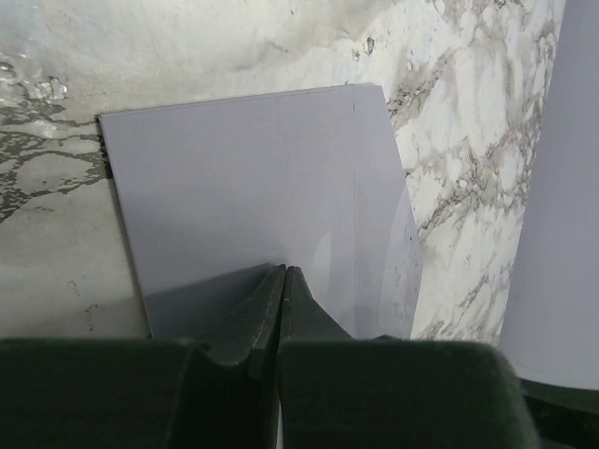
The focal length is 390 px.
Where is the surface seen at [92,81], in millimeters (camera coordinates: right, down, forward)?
(-48, -33, 90)

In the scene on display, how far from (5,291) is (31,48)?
0.171ft

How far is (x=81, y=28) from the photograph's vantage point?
0.086 m

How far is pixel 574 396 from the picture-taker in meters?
0.151

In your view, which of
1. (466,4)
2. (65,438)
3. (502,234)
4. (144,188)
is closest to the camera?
(65,438)

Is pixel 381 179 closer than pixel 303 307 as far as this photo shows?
No

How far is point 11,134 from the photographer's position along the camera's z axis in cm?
8.0

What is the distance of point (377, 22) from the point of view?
17.3 centimetres

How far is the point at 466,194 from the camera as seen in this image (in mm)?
325

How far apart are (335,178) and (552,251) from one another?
0.540 metres

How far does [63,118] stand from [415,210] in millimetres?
206

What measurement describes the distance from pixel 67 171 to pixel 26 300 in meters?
0.031

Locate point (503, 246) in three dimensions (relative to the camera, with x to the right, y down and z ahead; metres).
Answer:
(0.261, 0.029, 0.492)

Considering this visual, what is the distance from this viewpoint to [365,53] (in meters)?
0.171

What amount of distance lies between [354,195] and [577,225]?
51.2cm

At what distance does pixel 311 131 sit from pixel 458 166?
0.608 ft

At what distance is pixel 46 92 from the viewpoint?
0.083 metres

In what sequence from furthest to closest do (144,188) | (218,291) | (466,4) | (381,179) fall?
(466,4) → (381,179) → (218,291) → (144,188)

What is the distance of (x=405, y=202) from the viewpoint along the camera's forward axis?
23.1 centimetres

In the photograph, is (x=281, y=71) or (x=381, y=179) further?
(x=381, y=179)

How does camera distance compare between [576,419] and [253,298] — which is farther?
[576,419]

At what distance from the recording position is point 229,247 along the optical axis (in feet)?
0.430

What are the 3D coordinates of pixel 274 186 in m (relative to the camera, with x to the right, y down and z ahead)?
(-0.009, -0.014, 0.143)
